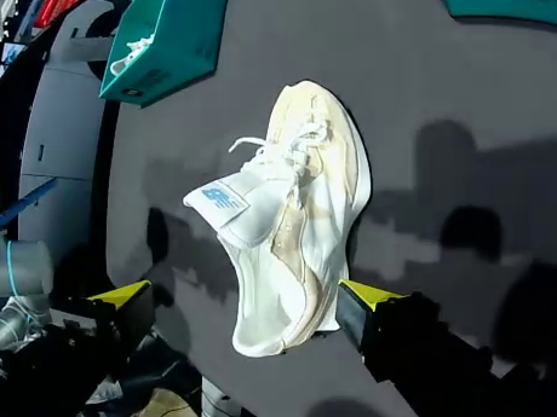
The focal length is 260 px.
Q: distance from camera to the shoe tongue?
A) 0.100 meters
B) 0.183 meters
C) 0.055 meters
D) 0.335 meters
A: B
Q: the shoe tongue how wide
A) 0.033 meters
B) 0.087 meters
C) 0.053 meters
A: C
